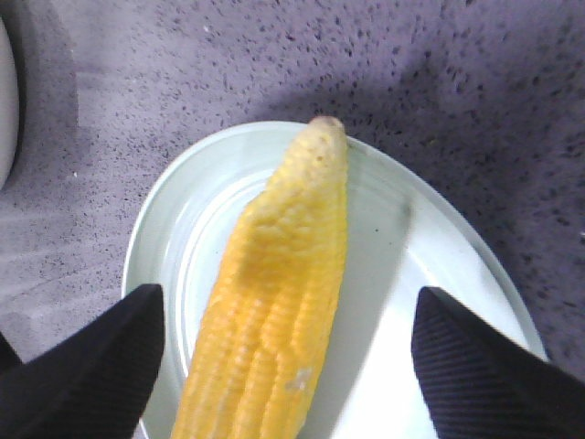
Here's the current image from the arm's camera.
Prompt: Can you tell me whether the gripper should move up or down in the image to get closer to the golden cob seen at (x=262, y=338)?
Response: down

Prompt: Take the golden cob seen at (x=262, y=338) as the reference point: in the frame, is the cream plate seen at (x=411, y=241) up or down from it?
Response: up

Prompt: in the image, relative to the cream plate seen at (x=411, y=241), is the golden cob seen at (x=262, y=338) left or right?
Response: left

Prompt: If the camera-carrying gripper advances 8 cm, do the fingertips travel past the point even with the cream plate seen at (x=411, y=241)? Return a boolean.
Response: true

